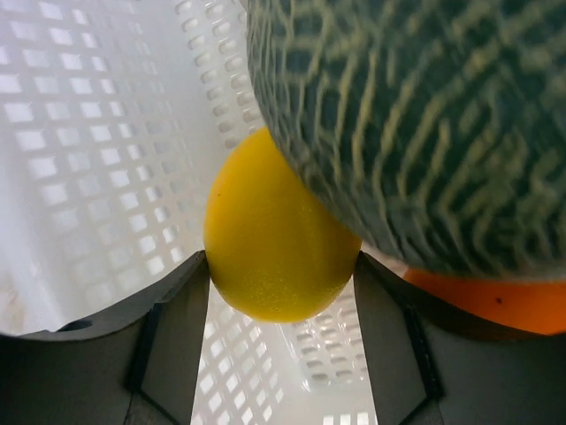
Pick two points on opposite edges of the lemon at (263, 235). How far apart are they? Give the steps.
Physical span ≈ 6.3 cm
Edge pixels: (216, 180), (324, 308)
Span in pixels = √((324 - 216)² + (308 - 180)²) = 167 px
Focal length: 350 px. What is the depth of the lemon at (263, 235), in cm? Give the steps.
Depth = focal length · physical span / span in pixels = 350 · 6.3 / 167 = 13.2 cm
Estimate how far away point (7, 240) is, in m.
0.116
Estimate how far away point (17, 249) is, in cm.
11.6
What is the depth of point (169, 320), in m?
0.095
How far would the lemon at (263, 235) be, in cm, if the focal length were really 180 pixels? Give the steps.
Depth = focal length · physical span / span in pixels = 180 · 6.3 / 167 = 6.8 cm
